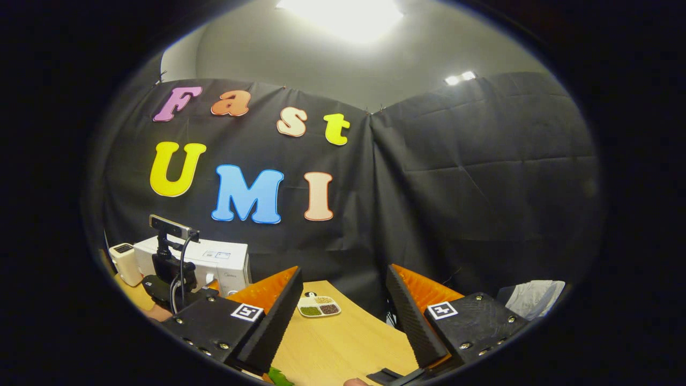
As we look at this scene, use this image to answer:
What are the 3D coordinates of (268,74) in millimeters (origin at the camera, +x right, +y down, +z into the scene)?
(-704, -1274, 1069)

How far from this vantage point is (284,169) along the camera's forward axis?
0.847 m

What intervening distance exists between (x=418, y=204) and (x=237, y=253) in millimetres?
839

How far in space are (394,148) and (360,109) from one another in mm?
544

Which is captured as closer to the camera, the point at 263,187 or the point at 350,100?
the point at 263,187

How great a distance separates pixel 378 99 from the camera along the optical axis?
1473mm

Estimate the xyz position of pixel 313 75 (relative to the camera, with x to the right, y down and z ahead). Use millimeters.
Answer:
(-301, -1320, 1247)

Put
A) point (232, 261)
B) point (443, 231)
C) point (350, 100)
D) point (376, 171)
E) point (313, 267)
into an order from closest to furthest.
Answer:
1. point (232, 261)
2. point (443, 231)
3. point (313, 267)
4. point (376, 171)
5. point (350, 100)

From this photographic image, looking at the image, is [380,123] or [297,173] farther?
[380,123]

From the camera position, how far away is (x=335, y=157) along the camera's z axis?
102.4cm

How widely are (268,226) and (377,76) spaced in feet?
6.446

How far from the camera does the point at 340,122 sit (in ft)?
3.516

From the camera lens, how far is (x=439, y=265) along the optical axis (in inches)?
26.99

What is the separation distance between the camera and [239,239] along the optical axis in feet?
2.218

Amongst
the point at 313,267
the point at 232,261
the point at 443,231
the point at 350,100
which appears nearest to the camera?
the point at 232,261

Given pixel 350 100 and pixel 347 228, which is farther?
pixel 350 100

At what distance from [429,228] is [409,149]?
492 millimetres

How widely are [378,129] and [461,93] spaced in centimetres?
64.4

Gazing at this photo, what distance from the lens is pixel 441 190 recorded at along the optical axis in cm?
70.5

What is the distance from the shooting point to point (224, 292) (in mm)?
325

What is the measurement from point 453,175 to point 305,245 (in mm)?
825

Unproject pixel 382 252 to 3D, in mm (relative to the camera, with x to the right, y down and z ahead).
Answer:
(215, 361, 913)

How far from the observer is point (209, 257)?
394mm
